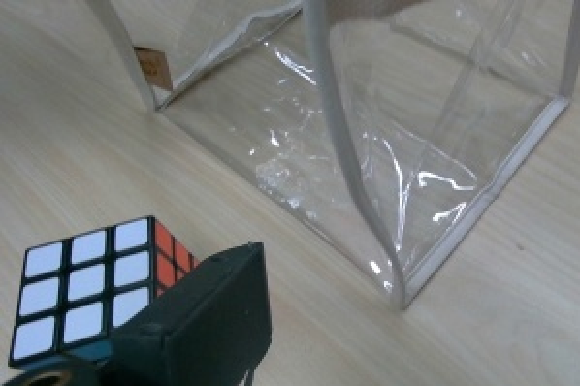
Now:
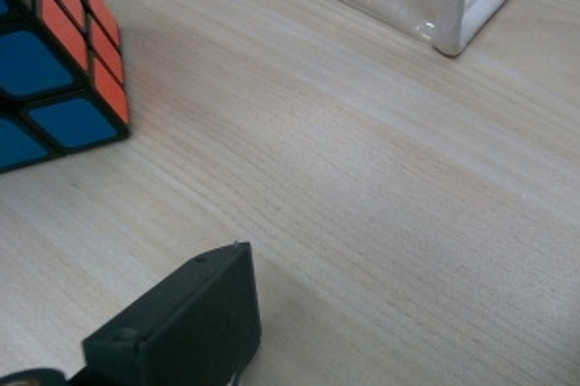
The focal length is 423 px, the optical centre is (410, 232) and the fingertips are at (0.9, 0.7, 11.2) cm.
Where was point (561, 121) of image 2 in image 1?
[460, 364]
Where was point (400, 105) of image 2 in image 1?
[366, 345]
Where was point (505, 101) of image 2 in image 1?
[429, 346]
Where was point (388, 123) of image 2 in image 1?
[357, 358]
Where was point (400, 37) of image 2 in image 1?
[373, 289]
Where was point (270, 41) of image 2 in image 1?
[293, 286]
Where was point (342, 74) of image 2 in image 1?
[334, 317]
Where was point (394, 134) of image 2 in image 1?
[360, 368]
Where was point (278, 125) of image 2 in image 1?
[293, 355]
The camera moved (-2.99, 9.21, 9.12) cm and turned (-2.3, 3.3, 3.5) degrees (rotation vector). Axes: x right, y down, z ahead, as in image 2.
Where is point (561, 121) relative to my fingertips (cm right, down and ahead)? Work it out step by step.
Same point in image 1: (460, 364)
Lens distortion: small
Corrected for the turn = (460, 364) rotated by (2.3, -3.3, -3.5) degrees = (442, 342)
Parallax in y = 342 - 121 = 221 px
Pixels from centre = 342 - 232 = 110 px
Depth = (focal length * move down - pixels from centre * move ahead) / parallax = (423 * 9.21 - 110 * 9.12) / 221 = (3895.83 - 1003.2) / 221 = 2892.63 / 221 = 13.1 cm
Right of the camera = (x - centre x) * depth / focal length = (561 - 410) * 13.1 / 423 = 4.7 cm
Down from the camera = (y - centre y) * depth / focal length = (121 - 232) * 13.1 / 423 = -3.4 cm
From the fingertips = (right, down, depth) - fingertips = (4.7, -3.4, 13.1) - (0.9, 0.7, 11.2) = (3.8, -4.1, 1.9) cm
Would the fingertips close on that exact spot? no
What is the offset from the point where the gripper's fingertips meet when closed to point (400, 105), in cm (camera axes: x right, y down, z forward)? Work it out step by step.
Same point in image 1: (366, 345)
Lens distortion: small
Corrected for the turn = (366, 345) rotated by (2.3, -3.3, -3.5) degrees = (348, 331)
Parallax in y = 331 - 105 = 226 px
Pixels from centre = 331 - 232 = 99 px
Depth = (focal length * move down - pixels from centre * move ahead) / parallax = (423 * 9.21 - 99 * 9.12) / 226 = (3895.83 - 902.88) / 226 = 2992.95 / 226 = 13.2 cm
Right of the camera = (x - centre x) * depth / focal length = (400 - 410) * 13.2 / 423 = -0.3 cm
Down from the camera = (y - centre y) * depth / focal length = (105 - 232) * 13.2 / 423 = -4.0 cm
From the fingertips = (right, down, depth) - fingertips = (-0.3, -4.0, 13.2) - (0.9, 0.7, 11.2) = (-1.2, -4.7, 2.0) cm
Would the fingertips close on that exact spot? no
